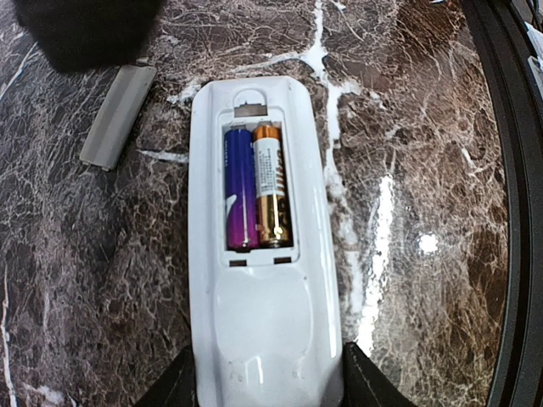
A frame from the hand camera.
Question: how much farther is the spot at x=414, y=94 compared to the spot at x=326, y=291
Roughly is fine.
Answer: 2 inches.

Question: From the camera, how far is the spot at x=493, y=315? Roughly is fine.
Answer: 4 inches.

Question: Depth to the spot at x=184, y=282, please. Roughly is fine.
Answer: 4 inches.

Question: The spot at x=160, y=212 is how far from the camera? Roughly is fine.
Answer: 4 inches.

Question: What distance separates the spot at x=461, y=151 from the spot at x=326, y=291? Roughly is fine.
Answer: 4 inches.

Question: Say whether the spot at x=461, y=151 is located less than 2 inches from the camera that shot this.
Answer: No.

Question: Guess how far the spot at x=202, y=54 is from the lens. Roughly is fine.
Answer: 6 inches.

